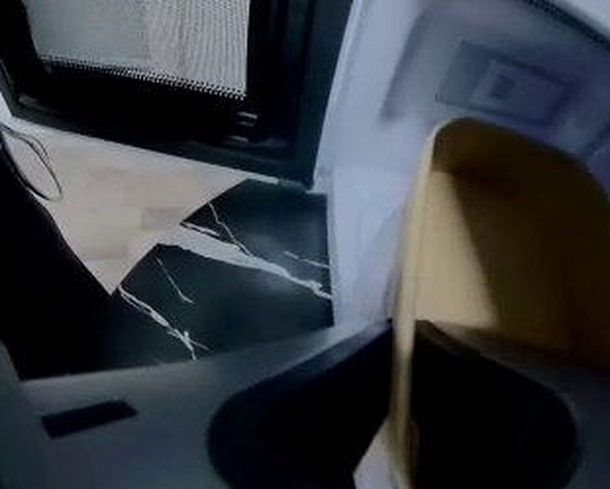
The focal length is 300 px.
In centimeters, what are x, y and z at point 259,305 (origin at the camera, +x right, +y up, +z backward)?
(-3.4, -4.5, -23.4)

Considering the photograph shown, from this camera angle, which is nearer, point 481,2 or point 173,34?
point 481,2

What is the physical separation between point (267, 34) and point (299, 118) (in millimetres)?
64

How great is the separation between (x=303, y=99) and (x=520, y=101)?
0.529ft

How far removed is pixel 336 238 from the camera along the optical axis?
0.680 feet

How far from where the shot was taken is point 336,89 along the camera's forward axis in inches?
6.78

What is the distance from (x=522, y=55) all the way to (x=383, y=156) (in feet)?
0.41

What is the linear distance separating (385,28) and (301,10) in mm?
51

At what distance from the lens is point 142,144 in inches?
10.51

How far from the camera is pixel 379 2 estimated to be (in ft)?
0.38

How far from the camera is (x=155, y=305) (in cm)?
22.4

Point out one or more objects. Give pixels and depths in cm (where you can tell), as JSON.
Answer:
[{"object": "marble table", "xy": [218, 260], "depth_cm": 24.4}, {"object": "yellowish food container", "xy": [532, 260]}]

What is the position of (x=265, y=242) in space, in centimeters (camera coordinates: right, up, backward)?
(-3.2, 0.1, -25.4)

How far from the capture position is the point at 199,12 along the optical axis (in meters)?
0.16

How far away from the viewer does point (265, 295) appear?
23.7 cm

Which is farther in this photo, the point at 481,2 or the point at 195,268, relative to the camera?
the point at 195,268

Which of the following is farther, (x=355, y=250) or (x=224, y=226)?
(x=224, y=226)

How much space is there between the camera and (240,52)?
175 millimetres
